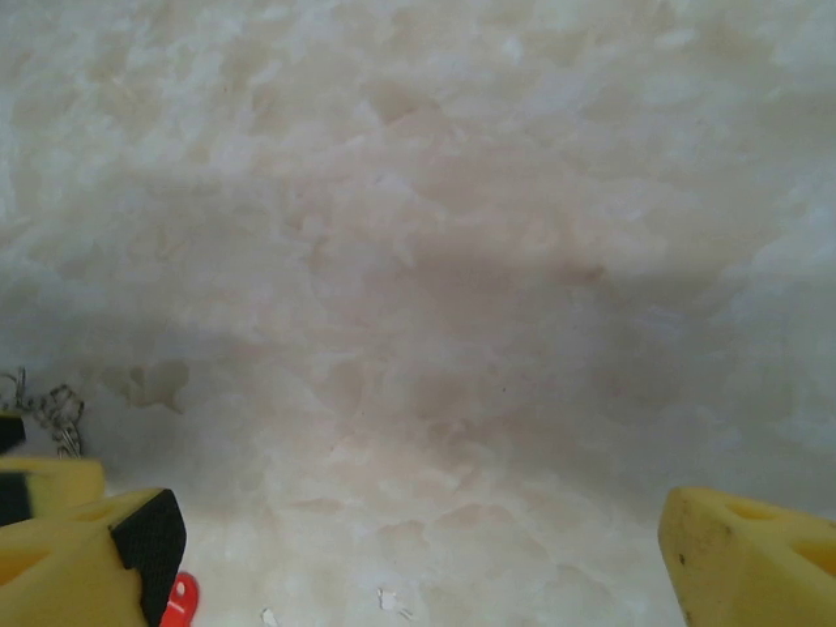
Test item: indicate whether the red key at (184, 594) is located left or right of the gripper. Confirmed: left.
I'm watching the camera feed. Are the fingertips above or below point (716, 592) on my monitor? The fingertips appear above point (716, 592) in the image.
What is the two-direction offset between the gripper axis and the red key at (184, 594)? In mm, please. It's 100 mm left and 129 mm down.
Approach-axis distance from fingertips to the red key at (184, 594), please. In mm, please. 77 mm ahead.
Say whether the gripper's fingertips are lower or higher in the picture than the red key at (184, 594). The gripper's fingertips are higher in the picture.
